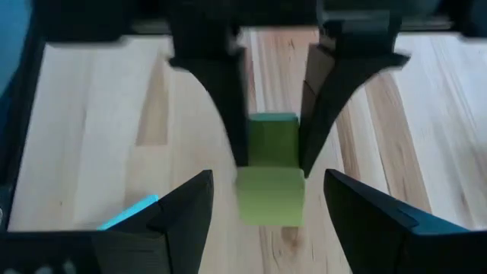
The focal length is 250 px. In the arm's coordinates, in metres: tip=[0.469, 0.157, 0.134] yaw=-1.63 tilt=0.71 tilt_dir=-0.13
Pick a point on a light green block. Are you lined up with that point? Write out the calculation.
Light green block: at (269, 186)
Where the gripper would land if lowered straight down: (272, 179)
Offset right in the picture ≈ -0.002 m
Offset up in the picture ≈ -0.003 m
Picture right, in the arm's axes = (cos(yaw), sin(yaw)) = (cos(-1.63), sin(-1.63)) = (-0.059, -0.998)
Picture up, in the arm's axes = (-sin(yaw), cos(yaw)) = (0.998, -0.059)
Move = offset right × picture right + offset up × picture up = -0.002 × (-0.059, -0.998) + (-0.003) × (0.998, -0.059) = (-0.003, 0.002) m
New position = tip + move = (0.469, 0.157) + (-0.003, 0.002) = (0.466, 0.159) m
Length of the move = √((-0.003)² + 0.002²) = 0.004 m
Lined up (within 0.02 m)? 0.004 < 0.02, so yes
